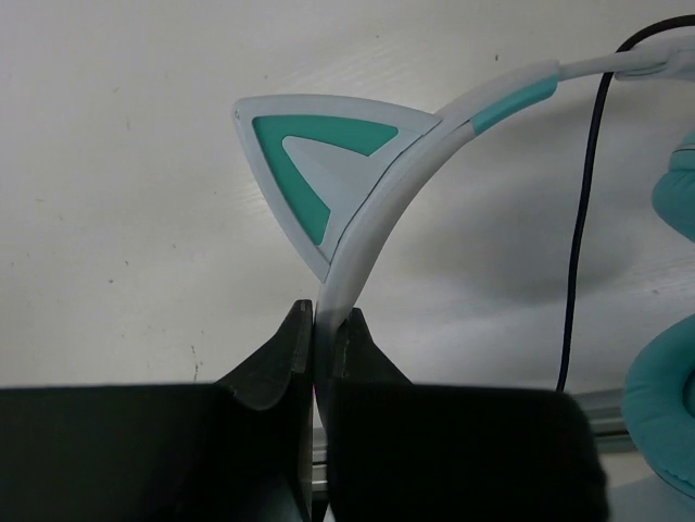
distance camera the point at (329, 149)
Measure in centimetres.
Answer:
11.0
I'd like to know the distance between the triangular cat ear at (315, 163) and the pale headband at (364, 245). Measure in centimetres.
Answer:
2.5
what is distance of the pale headband at (364, 245) to the camera
Measure in centimetres.
Answer:
11.5
What depth would a depth sensor at the camera report for the triangular cat ear at (315, 163) in centimetres?
Answer:
11.1
From where the camera stands, is the point at (287, 136) or the point at (257, 327) closer?
Answer:
point at (287, 136)
Give me the range from the camera to the teal earcup cushions at (665, 419). Measure in centimetres.
Answer:
15.0
